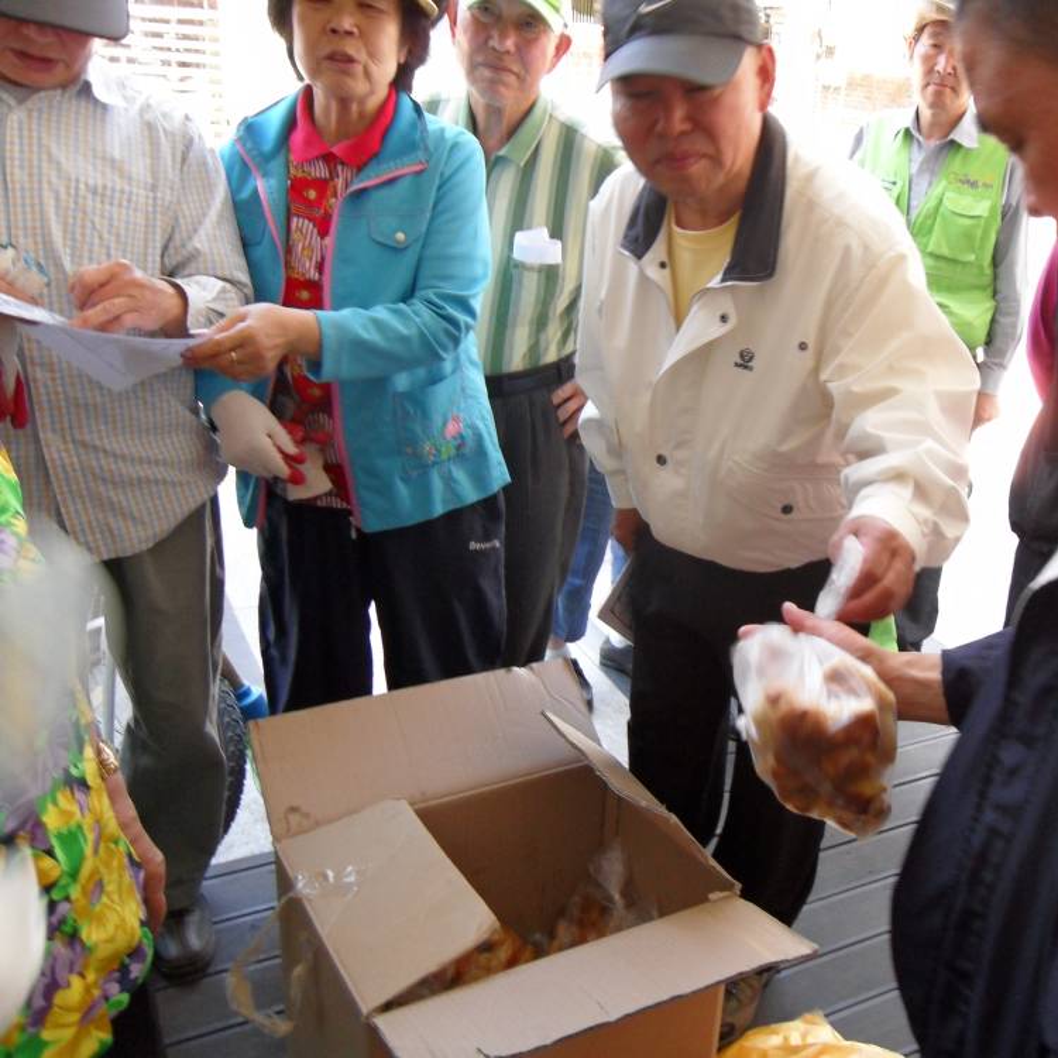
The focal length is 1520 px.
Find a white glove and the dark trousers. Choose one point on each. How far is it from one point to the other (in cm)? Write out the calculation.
White glove: pixel (253, 438), depth ≈ 238.2 cm
Dark trousers: pixel (174, 693), depth ≈ 242.4 cm
Offset in the image plane ≈ 42.7 cm
Depth offset = 242.4 - 238.2 = 4.2 cm
Distance = √(offset in the image plane² + depth offset²) = √(42.7² + 4.2²) = 42.9 cm
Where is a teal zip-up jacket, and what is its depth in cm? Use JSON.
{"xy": [382, 313], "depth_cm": 241.5}
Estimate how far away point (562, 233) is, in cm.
300.8
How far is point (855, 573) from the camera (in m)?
1.943
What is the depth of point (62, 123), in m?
2.220
